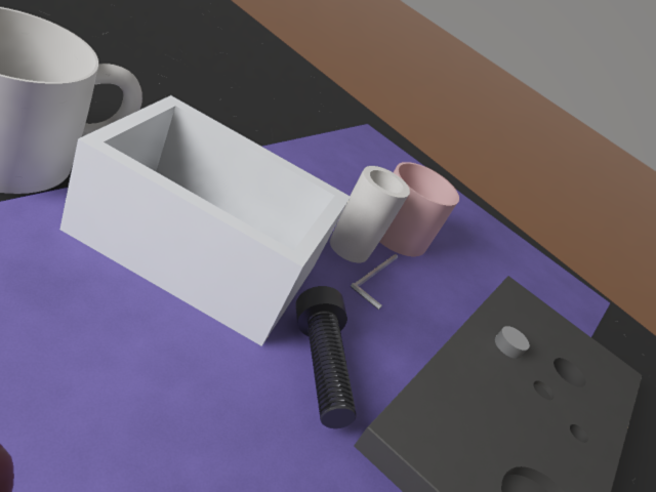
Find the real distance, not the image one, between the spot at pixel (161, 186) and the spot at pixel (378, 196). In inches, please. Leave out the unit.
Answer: 5
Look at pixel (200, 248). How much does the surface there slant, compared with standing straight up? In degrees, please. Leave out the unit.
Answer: 0
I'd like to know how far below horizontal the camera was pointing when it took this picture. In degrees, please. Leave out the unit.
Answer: 33
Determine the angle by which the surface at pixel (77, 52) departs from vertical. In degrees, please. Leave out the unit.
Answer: 0
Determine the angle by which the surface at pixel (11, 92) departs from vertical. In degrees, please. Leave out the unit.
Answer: 0
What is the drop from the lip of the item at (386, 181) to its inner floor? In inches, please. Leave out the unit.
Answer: 2
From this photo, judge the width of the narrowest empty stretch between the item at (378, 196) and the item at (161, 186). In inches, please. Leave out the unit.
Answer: 1
